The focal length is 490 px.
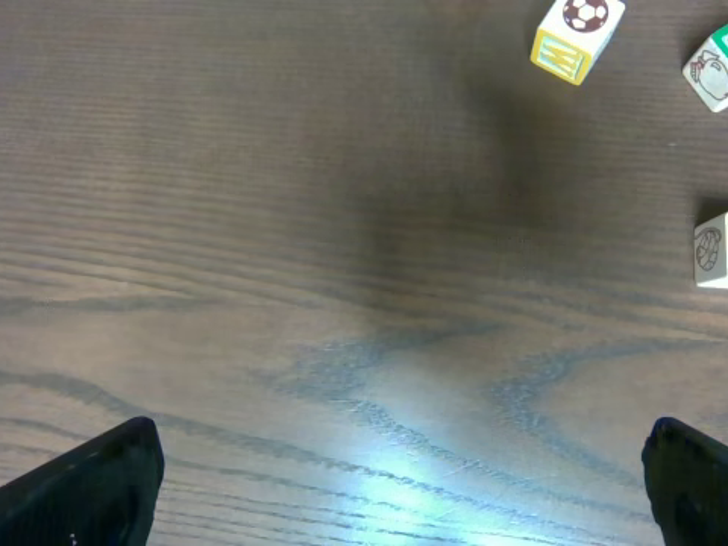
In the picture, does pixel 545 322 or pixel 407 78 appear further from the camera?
pixel 407 78

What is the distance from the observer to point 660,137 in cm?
23.9

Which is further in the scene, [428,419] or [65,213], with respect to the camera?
[65,213]

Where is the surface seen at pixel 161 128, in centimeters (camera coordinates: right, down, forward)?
(-11.6, -8.4, 29.2)

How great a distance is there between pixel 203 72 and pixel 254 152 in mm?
61

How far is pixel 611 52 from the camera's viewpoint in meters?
0.25

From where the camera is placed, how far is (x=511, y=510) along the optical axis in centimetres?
22.7

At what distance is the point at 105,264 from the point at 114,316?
30 millimetres

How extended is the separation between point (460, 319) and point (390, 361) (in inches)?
1.61

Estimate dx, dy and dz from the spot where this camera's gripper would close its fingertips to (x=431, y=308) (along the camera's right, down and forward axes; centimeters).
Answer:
(2.9, -1.6, 15.3)

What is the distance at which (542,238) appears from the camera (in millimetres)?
243

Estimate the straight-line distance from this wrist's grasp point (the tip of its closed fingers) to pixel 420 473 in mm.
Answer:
158

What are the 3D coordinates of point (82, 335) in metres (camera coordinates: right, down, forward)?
(-0.155, 0.035, 0.282)

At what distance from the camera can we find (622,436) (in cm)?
22.3

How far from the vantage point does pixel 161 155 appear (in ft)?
0.95

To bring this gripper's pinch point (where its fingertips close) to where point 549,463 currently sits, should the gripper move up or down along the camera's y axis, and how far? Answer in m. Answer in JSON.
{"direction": "down", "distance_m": 0.056}

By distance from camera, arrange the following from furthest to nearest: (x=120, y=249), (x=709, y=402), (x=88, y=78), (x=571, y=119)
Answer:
(x=88, y=78) → (x=120, y=249) → (x=571, y=119) → (x=709, y=402)

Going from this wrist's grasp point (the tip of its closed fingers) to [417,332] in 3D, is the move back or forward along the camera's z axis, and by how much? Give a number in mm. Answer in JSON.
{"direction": "forward", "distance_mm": 152}

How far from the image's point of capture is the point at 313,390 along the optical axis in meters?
0.25

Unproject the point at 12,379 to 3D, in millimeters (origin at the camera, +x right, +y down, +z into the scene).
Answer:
(-195, 60, 286)

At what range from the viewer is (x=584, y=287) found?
23.6 centimetres

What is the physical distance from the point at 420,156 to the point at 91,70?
208mm

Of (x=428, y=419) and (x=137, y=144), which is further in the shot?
(x=137, y=144)

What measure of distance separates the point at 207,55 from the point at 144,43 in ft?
0.14

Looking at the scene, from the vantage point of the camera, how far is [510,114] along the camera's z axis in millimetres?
255

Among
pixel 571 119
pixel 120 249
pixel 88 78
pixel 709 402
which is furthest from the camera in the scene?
pixel 88 78

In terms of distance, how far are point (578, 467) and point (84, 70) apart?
1.161 ft
